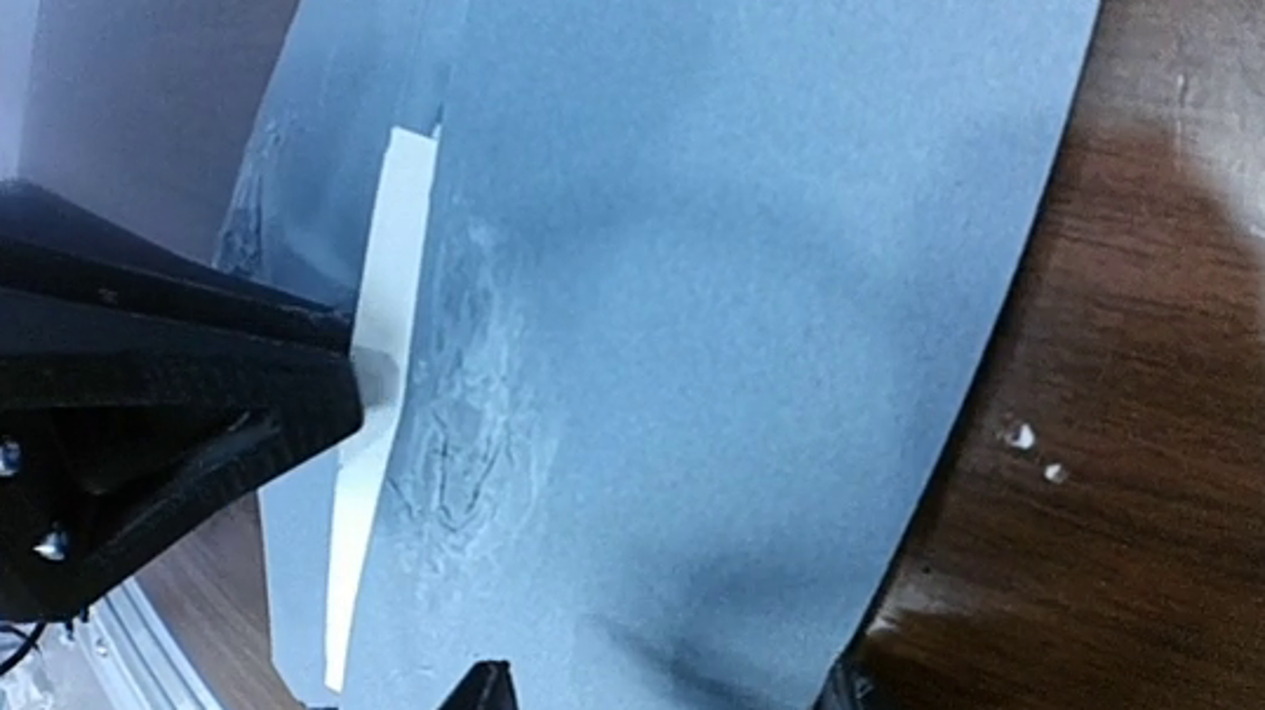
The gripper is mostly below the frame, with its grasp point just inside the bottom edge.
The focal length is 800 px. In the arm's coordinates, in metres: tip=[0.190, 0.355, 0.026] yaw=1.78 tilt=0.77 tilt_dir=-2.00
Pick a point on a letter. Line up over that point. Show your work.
Letter: pixel (382, 311)
Going straight down, the gripper lands at: (719, 672)
Error right in the image: about -0.071 m
Error up in the image: about 0.051 m
Image right, in the arm's axes = (cos(yaw), sin(yaw)) = (cos(1.78), sin(1.78)) = (-0.208, 0.978)
Image up, in the arm's axes = (-sin(yaw), cos(yaw)) = (-0.978, -0.208)
Move = error right * image right + error up * image up = -0.071 * (-0.208, 0.978) + 0.051 * (-0.978, -0.208) = (-0.035, -0.080) m
New position = tip + move = (0.190, 0.355) + (-0.035, -0.080) = (0.155, 0.275) m
Length of the move = sqrt((-0.035)^2 + (-0.080)^2) = 0.087 m
Lined up before moving (within 0.02 m)? 0.087 >= 0.02, so no
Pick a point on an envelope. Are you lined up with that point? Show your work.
Envelope: pixel (786, 121)
Going straight down, the gripper lands at: (719, 672)
Error right in the image: about 0.012 m
Error up in the image: about 0.074 m
Image right, in the arm's axes = (cos(yaw), sin(yaw)) = (cos(1.78), sin(1.78)) = (-0.208, 0.978)
Image up, in the arm's axes = (-sin(yaw), cos(yaw)) = (-0.978, -0.208)
Move = error right * image right + error up * image up = 0.012 * (-0.208, 0.978) + 0.074 * (-0.978, -0.208) = (-0.075, -0.004) m
New position = tip + move = (0.190, 0.355) + (-0.075, -0.004) = (0.115, 0.351) m
Length of the move = sqrt((-0.075)^2 + (-0.004)^2) = 0.075 m
Lined up (within 0.02 m)? 0.075 >= 0.02, so no
